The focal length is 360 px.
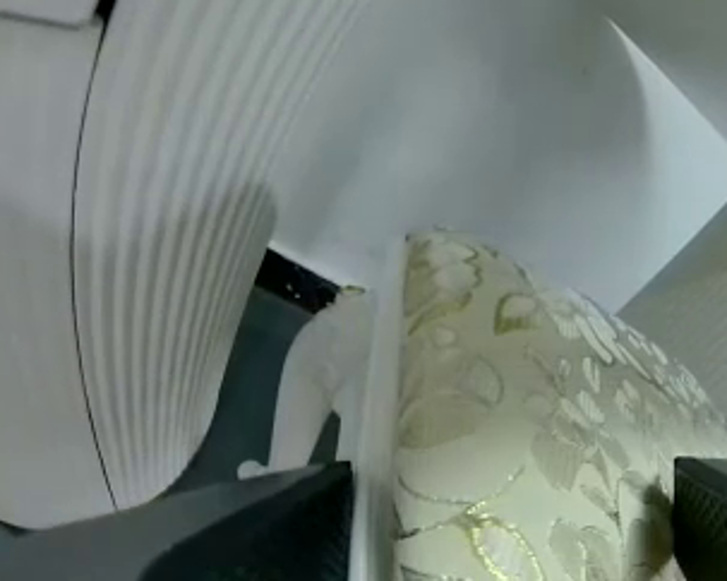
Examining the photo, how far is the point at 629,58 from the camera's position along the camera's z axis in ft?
1.254

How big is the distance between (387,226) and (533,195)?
0.820 ft

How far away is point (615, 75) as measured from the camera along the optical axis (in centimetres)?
40.2

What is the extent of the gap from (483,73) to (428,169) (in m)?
0.167

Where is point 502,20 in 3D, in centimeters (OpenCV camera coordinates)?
(16.1, -38.3, 41.3)

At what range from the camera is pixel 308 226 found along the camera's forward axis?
0.644m

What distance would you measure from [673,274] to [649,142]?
0.246 meters

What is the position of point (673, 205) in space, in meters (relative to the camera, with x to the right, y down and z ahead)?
(0.460, -0.140, 0.408)

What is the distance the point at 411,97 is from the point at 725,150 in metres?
0.487

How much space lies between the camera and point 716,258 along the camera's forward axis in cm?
26.0

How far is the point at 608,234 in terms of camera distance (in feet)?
1.586

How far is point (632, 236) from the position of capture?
0.462 m

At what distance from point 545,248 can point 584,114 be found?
0.770 ft

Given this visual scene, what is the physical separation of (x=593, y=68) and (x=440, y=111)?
0.244 metres

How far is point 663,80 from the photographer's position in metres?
0.366

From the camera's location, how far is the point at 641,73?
1.258 ft

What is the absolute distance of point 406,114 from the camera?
0.515 meters

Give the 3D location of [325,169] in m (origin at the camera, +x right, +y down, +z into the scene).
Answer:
(-0.066, -0.189, 0.585)
